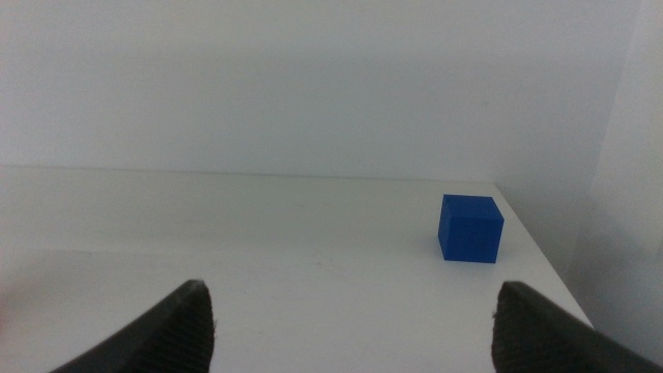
the blue cube est. width ... 6.1 centimetres
